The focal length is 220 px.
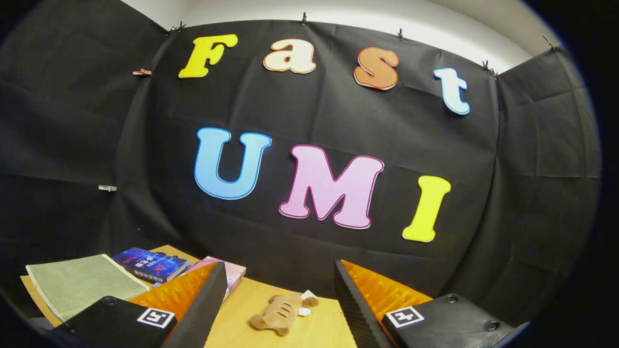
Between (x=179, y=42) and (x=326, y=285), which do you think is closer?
(x=326, y=285)

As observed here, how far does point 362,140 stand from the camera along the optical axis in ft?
2.70

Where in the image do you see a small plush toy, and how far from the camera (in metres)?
(279, 313), 0.496 metres

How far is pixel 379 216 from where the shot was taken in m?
0.81

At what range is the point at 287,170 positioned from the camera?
2.747 ft

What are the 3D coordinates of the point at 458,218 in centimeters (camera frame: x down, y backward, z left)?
(21.3, -77.8, -64.7)

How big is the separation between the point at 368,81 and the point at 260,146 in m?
0.55

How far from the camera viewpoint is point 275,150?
0.84 meters

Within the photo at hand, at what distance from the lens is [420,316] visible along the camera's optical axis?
62mm

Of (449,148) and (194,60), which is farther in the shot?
(194,60)

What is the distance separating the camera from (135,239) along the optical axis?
2.795ft

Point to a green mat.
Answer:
[76,283]

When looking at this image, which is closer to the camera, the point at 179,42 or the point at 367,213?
the point at 367,213

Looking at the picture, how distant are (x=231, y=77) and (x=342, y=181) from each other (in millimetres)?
722

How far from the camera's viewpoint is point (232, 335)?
15.91 inches

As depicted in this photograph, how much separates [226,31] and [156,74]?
1.646ft

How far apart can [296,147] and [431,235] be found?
690 millimetres

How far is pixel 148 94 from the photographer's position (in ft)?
3.06

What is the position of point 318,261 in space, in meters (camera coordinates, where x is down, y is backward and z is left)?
(0.392, -0.808, -0.044)
